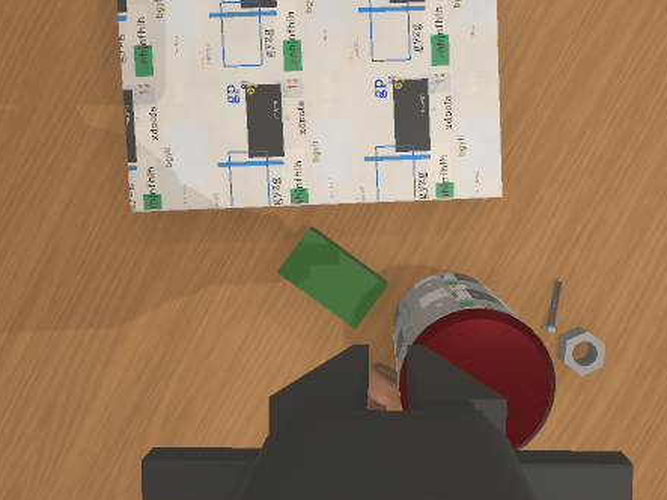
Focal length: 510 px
What's the camera's distance to the nut near (589, 359)? Report lengths in centimeters. Answer in a sentence.
Answer: The z-distance from the camera to the nut near (589, 359) is 33.0 centimeters.
How far off is the block near (333, 277) from whoever took this picture? Report lengths in centimeters. Answer in a sentence.
Answer: From the look of it, the block near (333, 277) is 32.9 centimeters from the camera.
So how far away from us is the book near (309, 74) in this picture? Report lengths in centimeters. Answer in a sentence.
Answer: Looking through the camera, the book near (309, 74) is about 31.6 centimeters away.
Could you figure out which of pixel (554, 336) and the can near (479, 347) is farther away? Answer in a sentence.
Answer: Checking pixel (554, 336) against the can near (479, 347), the farther from the camera turns out to be pixel (554, 336).
Looking at this photo, what's the depth of the bolt near (553, 307)? Report lengths in centimeters. Answer in a sentence.
Answer: Looking through the camera, the bolt near (553, 307) is about 33.0 centimeters away.
From this vantage point, how far off is pixel (512, 231)? Report lengths in centimeters. Answer in a sentence.
Answer: In this image, the depth of pixel (512, 231) is roughly 33.2 centimeters.
From the camera, how far is pixel (291, 345)? Report lengths in centimeters. Answer in a sentence.
Answer: The distance from the camera to pixel (291, 345) is 35.6 centimeters.
